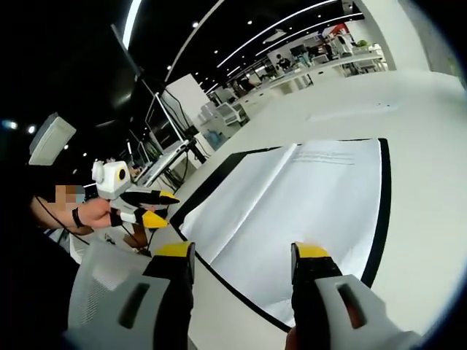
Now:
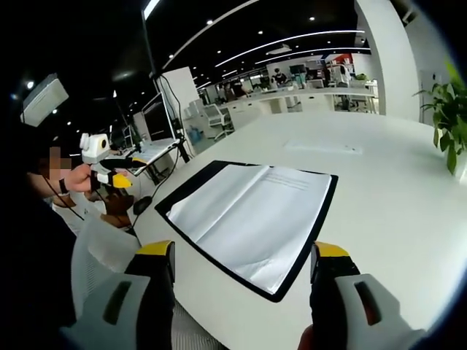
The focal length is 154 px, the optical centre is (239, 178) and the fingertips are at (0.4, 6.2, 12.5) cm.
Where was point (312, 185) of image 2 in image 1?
[359, 155]
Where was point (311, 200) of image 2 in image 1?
[366, 174]
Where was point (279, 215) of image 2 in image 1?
[328, 201]
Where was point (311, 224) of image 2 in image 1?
[376, 203]
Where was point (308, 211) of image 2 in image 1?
[367, 187]
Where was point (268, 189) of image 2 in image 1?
[303, 172]
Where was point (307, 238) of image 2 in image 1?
[377, 221]
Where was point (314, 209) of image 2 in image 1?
[374, 183]
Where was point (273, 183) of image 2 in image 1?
[307, 163]
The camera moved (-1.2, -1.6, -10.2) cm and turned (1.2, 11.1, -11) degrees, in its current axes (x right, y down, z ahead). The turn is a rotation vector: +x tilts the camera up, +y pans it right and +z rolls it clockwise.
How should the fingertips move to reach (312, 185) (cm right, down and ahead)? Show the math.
Same point in image 1: (359, 155)
Lens distortion: too large to triangulate
Depth ≈ 32.9 cm
Right of the camera ≈ 16.8 cm
Down from the camera ≈ 1.7 cm
From the fingertips = (right, down, depth) − fingertips = (16.8, 1.7, 32.9) − (0.4, 6.2, 12.5) = (16.4, -4.5, 20.4) cm
Between the fingers? no
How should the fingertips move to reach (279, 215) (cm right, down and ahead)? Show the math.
Same point in image 1: (328, 201)
Lens distortion: too large to triangulate
Depth ≈ 28.8 cm
Right of the camera ≈ 7.8 cm
Down from the camera ≈ 7.3 cm
From the fingertips = (right, down, depth) − fingertips = (7.8, 7.3, 28.8) − (0.4, 6.2, 12.5) = (7.4, 1.1, 16.3) cm
Between the fingers? no
